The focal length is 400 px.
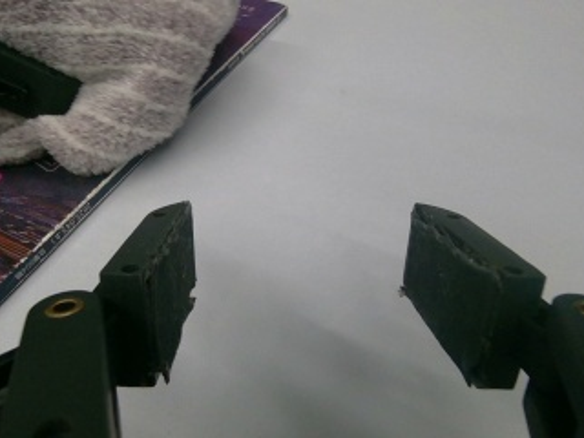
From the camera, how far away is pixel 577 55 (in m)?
0.234

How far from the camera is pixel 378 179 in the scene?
0.169 m

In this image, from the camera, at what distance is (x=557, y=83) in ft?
0.708

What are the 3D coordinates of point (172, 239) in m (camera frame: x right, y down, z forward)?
(-0.026, 0.004, 0.084)

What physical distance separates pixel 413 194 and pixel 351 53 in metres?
0.115

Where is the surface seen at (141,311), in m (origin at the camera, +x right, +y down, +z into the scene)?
(-0.027, 0.016, 0.068)

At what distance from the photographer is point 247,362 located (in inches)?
4.66

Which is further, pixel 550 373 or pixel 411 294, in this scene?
pixel 411 294

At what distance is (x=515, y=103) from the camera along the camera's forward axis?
205 mm

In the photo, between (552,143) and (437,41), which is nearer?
(552,143)

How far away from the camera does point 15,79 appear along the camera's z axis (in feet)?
0.473

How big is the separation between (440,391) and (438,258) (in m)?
0.048

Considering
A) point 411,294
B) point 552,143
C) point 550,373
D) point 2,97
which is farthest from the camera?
point 552,143

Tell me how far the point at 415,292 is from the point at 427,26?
219mm

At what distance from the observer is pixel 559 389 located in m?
0.063

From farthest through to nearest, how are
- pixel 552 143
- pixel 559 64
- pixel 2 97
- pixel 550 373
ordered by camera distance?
pixel 559 64 → pixel 552 143 → pixel 2 97 → pixel 550 373

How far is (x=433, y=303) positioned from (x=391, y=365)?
1.42 inches

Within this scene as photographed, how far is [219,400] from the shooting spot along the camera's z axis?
11.1 centimetres

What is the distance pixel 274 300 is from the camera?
132 millimetres

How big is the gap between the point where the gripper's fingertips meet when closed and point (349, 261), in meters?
0.036

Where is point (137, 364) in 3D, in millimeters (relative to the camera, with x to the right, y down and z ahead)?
(-28, 27, 71)

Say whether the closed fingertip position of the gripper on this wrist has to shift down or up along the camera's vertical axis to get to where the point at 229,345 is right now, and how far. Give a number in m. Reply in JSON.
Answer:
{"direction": "down", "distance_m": 0.033}

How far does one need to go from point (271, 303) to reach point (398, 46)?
18.6cm

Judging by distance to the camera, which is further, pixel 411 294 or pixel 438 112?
pixel 438 112

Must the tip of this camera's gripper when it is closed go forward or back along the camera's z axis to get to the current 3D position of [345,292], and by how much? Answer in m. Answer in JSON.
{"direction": "forward", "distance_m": 0.021}

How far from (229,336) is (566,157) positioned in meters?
0.162

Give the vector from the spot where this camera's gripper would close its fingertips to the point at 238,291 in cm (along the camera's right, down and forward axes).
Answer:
(-2.0, 1.8, 2.1)
